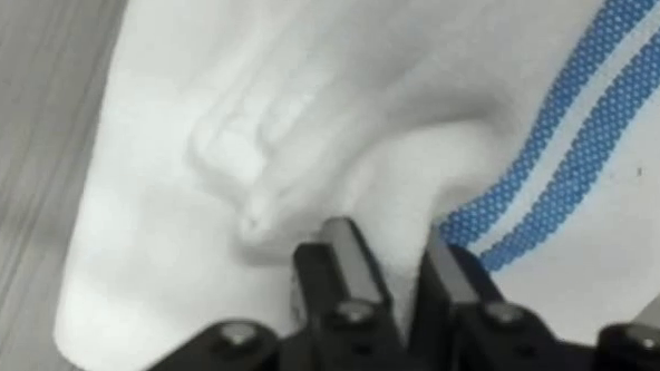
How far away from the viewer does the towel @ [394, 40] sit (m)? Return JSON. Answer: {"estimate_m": 0.167}
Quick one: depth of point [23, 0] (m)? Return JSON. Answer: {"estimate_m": 0.171}
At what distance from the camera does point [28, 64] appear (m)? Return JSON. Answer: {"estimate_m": 0.176}
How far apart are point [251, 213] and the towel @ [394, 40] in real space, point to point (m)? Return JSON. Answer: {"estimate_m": 0.046}
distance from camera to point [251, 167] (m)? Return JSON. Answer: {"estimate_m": 0.170}
